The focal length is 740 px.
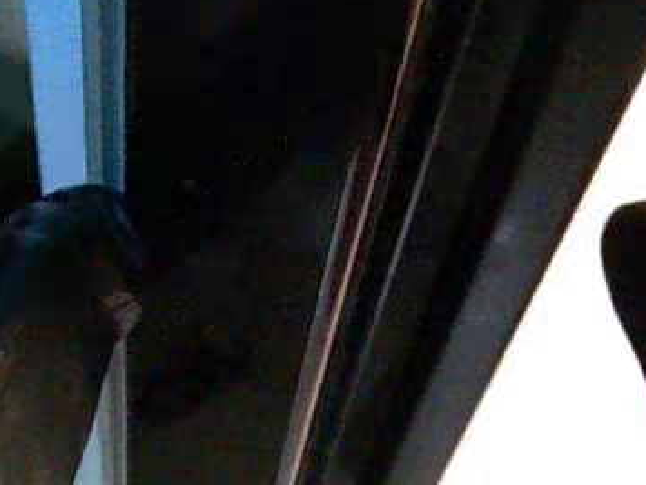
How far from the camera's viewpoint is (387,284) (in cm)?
11.1

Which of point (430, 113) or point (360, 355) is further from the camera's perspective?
point (360, 355)

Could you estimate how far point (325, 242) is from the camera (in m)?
0.104

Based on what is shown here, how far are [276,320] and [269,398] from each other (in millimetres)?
19

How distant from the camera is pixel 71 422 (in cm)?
8.1

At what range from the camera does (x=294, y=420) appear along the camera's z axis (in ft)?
0.431

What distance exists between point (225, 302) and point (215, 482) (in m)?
0.049

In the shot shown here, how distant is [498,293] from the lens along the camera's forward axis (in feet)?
0.361

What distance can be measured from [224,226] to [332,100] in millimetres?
25

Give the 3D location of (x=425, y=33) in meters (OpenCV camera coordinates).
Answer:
(0.012, -0.025, 0.086)

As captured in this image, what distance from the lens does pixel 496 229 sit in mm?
102

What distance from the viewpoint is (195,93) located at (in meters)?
0.088

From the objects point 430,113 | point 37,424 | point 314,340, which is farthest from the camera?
point 314,340

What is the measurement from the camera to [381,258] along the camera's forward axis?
10.8cm

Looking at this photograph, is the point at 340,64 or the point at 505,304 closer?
the point at 340,64

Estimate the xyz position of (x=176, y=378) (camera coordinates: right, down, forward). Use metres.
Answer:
(-0.024, 0.022, 0.122)

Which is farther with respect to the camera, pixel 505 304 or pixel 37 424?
pixel 505 304

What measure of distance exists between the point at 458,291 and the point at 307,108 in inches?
1.53

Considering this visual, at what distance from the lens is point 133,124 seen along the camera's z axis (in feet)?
0.302

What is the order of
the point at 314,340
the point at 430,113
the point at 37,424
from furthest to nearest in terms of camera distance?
1. the point at 314,340
2. the point at 430,113
3. the point at 37,424

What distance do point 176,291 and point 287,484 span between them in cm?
5.6

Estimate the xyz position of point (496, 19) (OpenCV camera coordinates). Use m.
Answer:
(0.020, -0.026, 0.083)

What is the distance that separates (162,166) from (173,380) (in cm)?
4.3
